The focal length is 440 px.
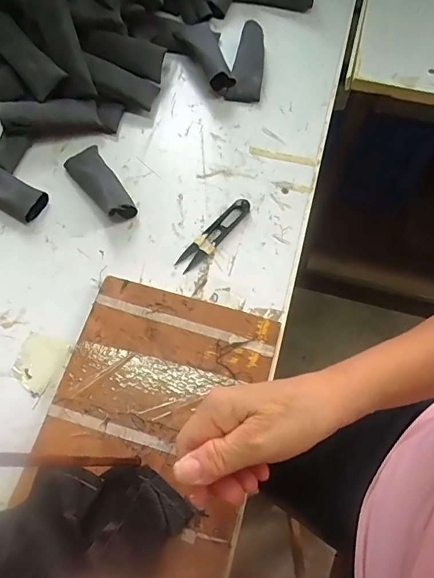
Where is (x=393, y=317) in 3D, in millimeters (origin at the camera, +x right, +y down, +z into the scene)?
(471, 76, 1163)

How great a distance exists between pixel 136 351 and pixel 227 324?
0.088 m

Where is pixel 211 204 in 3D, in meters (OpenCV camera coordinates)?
(-0.006, -0.093, 0.478)

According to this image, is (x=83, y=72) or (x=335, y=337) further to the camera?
(x=335, y=337)

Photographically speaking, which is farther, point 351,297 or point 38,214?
point 351,297

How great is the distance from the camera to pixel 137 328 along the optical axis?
1.342 feet

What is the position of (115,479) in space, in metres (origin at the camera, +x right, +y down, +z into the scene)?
(-0.081, 0.152, 0.348)

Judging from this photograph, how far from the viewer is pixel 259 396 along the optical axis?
267 millimetres

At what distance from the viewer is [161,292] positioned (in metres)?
0.424

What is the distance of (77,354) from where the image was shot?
1.310 ft

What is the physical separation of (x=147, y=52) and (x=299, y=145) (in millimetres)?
212

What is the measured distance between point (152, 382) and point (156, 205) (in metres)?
0.193

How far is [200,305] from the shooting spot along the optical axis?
41.7cm

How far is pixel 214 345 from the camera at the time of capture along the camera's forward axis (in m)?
0.402

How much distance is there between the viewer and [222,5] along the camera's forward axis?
0.568 m

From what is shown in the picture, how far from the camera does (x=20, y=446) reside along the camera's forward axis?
0.375 metres

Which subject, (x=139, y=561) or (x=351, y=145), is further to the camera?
(x=351, y=145)

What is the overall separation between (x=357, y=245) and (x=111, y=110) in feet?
2.195

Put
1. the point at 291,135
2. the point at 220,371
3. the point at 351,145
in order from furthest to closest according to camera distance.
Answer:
the point at 351,145 → the point at 291,135 → the point at 220,371

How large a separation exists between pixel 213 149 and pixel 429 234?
0.594m

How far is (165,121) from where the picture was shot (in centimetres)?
51.8

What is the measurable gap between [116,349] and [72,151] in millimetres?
246

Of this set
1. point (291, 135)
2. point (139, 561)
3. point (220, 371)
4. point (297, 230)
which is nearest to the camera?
point (139, 561)
